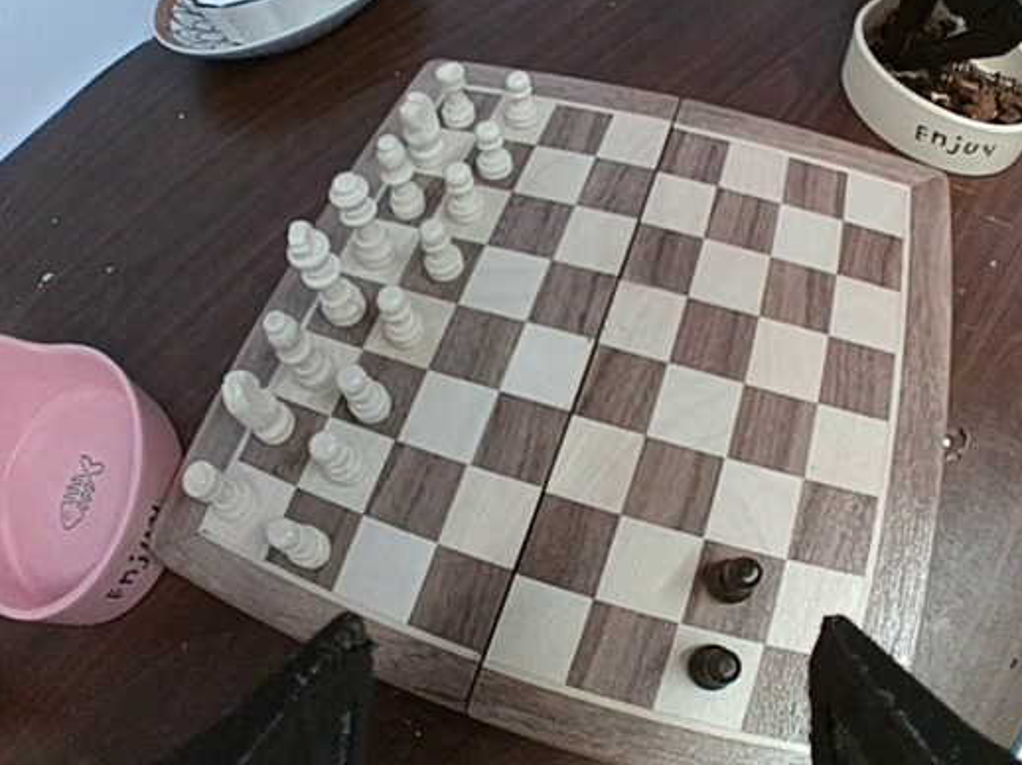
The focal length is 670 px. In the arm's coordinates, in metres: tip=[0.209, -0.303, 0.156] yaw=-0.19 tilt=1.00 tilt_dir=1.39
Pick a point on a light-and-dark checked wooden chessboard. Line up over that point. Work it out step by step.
Light-and-dark checked wooden chessboard: pixel (679, 369)
Spot straight below the gripper: (599, 674)
Offset right in the image ≈ 0.030 m
Offset up in the image ≈ 0.110 m
Image right, in the arm's axes = (cos(yaw), sin(yaw)) = (cos(-0.19), sin(-0.19)) = (0.982, -0.189)
Image up, in the arm's axes = (-sin(yaw), cos(yaw)) = (0.189, 0.982)
Move = offset right · image right + offset up · image up = 0.030 · (0.982, -0.189) + 0.110 · (0.189, 0.982) = (0.050, 0.102) m
New position = tip + move = (0.209, -0.303) + (0.050, 0.102) = (0.259, -0.201) m
Distance to move = √(0.050² + 0.102²) = 0.114 m
Lined up already (within 0.02 m)? 0.114 ≥ 0.02, so no
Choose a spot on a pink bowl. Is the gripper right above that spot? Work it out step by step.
Pink bowl: pixel (52, 484)
Spot straight below the gripper: (599, 674)
Offset right in the image ≈ -0.259 m
Offset up in the image ≈ 0.052 m
Image right, in the arm's axes = (cos(yaw), sin(yaw)) = (cos(-0.19), sin(-0.19)) = (0.982, -0.189)
Image up, in the arm's axes = (-sin(yaw), cos(yaw)) = (0.189, 0.982)
Move = offset right · image right + offset up · image up = -0.259 · (0.982, -0.189) + 0.052 · (0.189, 0.982) = (-0.245, 0.100) m
New position = tip + move = (0.209, -0.303) + (-0.245, 0.100) = (-0.036, -0.203) m
Distance to move = √((-0.245)² + 0.100²) = 0.265 m
Lined up (within 0.02 m)? 0.265 ≥ 0.02, so no
